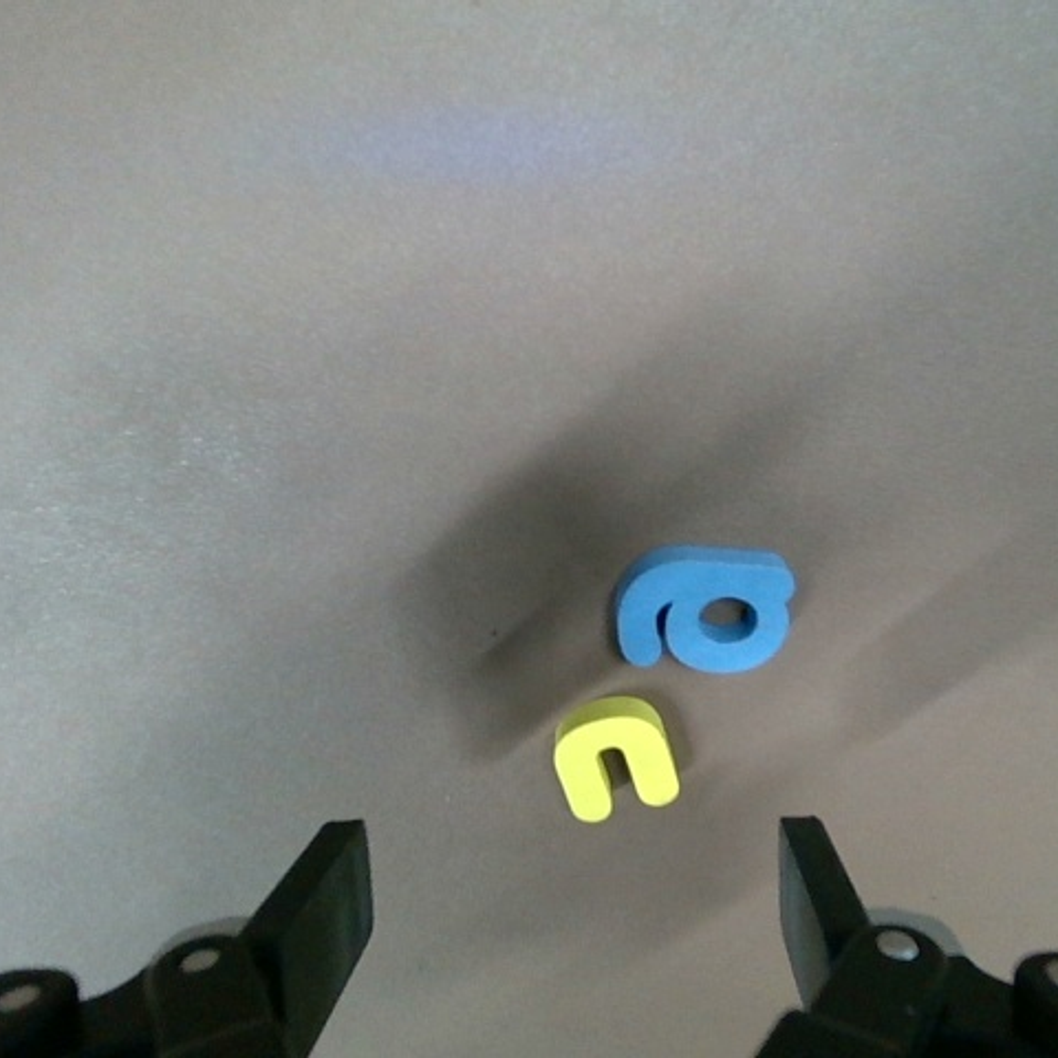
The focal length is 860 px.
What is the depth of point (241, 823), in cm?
18.4
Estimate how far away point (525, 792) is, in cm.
18.5
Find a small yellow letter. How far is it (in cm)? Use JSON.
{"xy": [622, 726], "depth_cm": 17.1}
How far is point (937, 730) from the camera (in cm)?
18.5
